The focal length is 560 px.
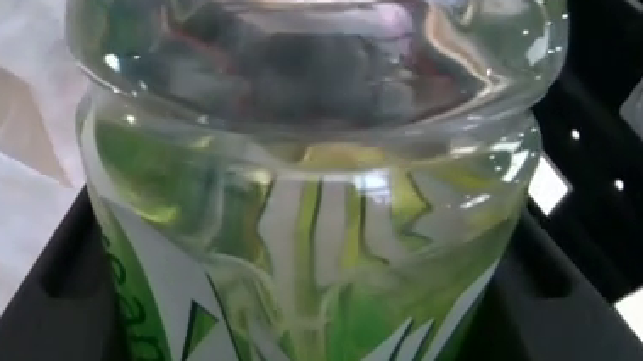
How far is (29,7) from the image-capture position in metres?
0.344

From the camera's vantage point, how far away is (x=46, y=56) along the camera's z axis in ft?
1.296

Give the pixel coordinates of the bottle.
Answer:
[318, 188]

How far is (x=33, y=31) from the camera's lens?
366 mm

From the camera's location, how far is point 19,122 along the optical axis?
0.392m
